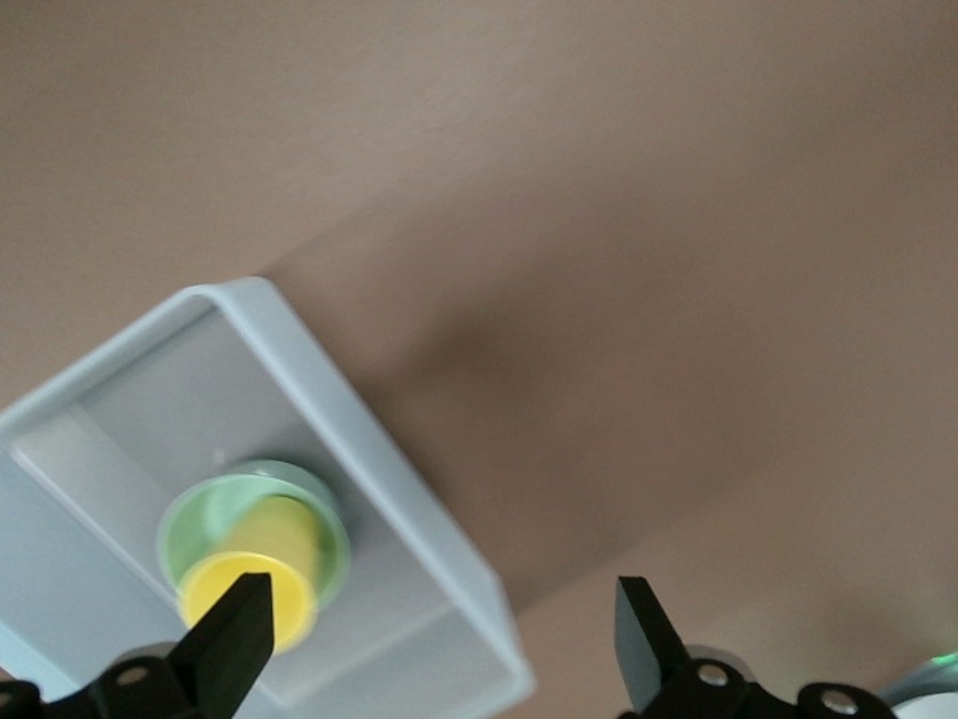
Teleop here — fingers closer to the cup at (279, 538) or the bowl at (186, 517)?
The cup
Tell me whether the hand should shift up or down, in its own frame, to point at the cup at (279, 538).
Down
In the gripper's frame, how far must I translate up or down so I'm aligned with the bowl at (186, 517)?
Down 2.6 inches
